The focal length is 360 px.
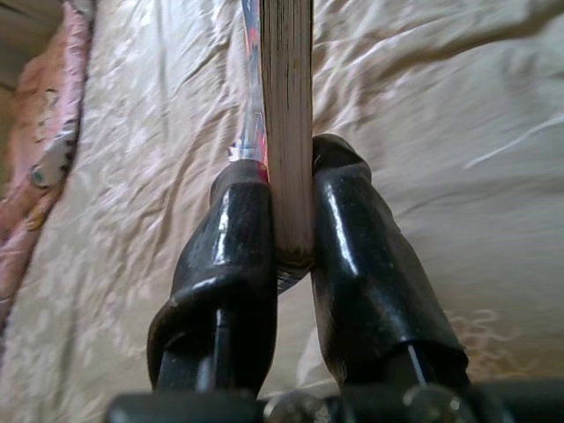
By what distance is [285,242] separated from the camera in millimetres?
73

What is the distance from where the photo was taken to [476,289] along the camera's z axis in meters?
0.226

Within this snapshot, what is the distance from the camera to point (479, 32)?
10.63 inches

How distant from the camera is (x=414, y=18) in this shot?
1.037 ft

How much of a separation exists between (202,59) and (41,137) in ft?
2.523

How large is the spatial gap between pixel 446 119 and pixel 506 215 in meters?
0.089

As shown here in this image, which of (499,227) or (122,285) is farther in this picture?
(122,285)

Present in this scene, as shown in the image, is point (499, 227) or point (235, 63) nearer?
point (499, 227)

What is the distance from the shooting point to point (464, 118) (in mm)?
261

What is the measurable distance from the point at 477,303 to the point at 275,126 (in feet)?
0.702

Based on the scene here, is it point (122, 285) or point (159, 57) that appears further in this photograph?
point (159, 57)

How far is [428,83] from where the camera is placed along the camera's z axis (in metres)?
0.289

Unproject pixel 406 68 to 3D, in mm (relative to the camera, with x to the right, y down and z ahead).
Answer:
(113, -125, 308)

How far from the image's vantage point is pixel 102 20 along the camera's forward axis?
3.350 feet

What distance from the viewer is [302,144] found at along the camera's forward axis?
0.234ft

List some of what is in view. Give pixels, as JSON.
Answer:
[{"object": "glossy cover", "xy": [251, 132]}]

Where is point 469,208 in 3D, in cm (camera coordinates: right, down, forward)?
(13.2, -0.1, 24.1)

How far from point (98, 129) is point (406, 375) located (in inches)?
35.41
